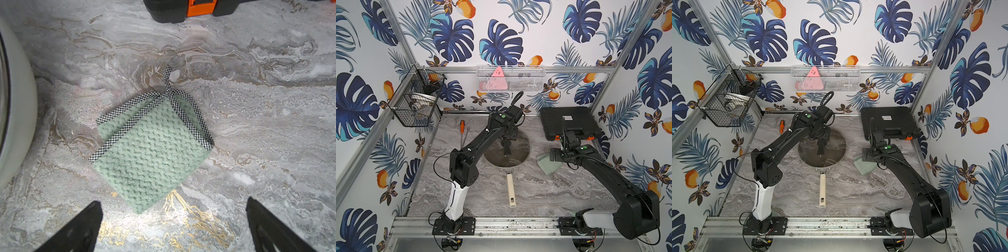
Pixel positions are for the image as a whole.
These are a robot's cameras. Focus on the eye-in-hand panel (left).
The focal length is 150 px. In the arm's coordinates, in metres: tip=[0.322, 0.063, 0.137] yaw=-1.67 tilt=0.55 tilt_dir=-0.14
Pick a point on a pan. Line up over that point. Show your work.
Pan: pixel (21, 98)
Spot straight below the gripper: (174, 172)
Offset right in the image ≈ -0.169 m
Offset up in the image ≈ 0.082 m
Image right, in the arm's axes = (cos(yaw), sin(yaw)) = (cos(-1.67), sin(-1.67)) = (-0.099, -0.995)
Image up, in the arm's axes = (-sin(yaw), cos(yaw)) = (0.995, -0.099)
Move = offset right × image right + offset up × image up = -0.169 × (-0.099, -0.995) + 0.082 × (0.995, -0.099) = (0.098, 0.160) m
Goal = tip + move = (0.322, 0.063) + (0.098, 0.160) = (0.420, 0.223) m
Distance to move = √(0.098² + 0.160²) = 0.188 m
Lined up to begin with (within 0.02 m)? 0.188 ≥ 0.02, so no
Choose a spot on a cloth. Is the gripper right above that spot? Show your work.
Cloth: pixel (151, 150)
Spot straight below the gripper: (174, 172)
Offset right in the image ≈ -0.033 m
Offset up in the image ≈ 0.026 m
Image right, in the arm's axes = (cos(yaw), sin(yaw)) = (cos(-1.67), sin(-1.67)) = (-0.099, -0.995)
Image up, in the arm's axes = (-sin(yaw), cos(yaw)) = (0.995, -0.099)
Move = offset right × image right + offset up × image up = -0.033 × (-0.099, -0.995) + 0.026 × (0.995, -0.099) = (0.029, 0.030) m
Goal = tip + move = (0.322, 0.063) + (0.029, 0.030) = (0.351, 0.093) m
Distance to move = √(0.029² + 0.030²) = 0.042 m
Lined up (within 0.02 m)? 0.042 ≥ 0.02, so no
